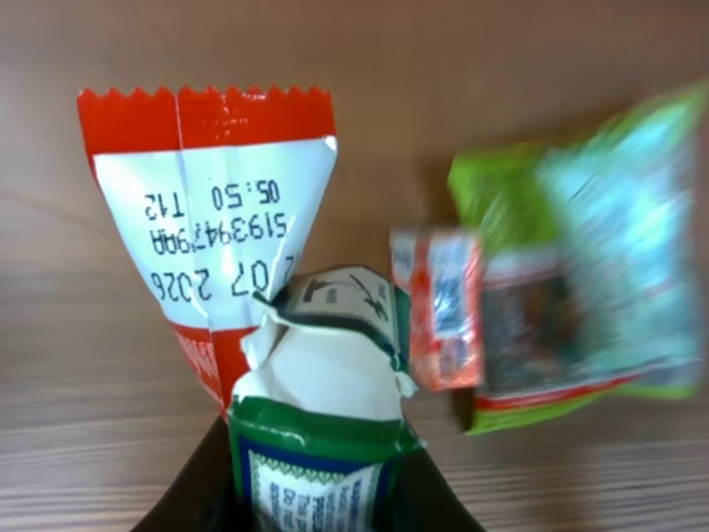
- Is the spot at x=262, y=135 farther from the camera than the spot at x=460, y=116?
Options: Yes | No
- No
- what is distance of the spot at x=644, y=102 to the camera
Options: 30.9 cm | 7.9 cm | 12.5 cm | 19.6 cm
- 30.9 cm
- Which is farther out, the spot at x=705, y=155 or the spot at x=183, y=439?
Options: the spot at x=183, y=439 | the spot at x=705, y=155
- the spot at x=705, y=155
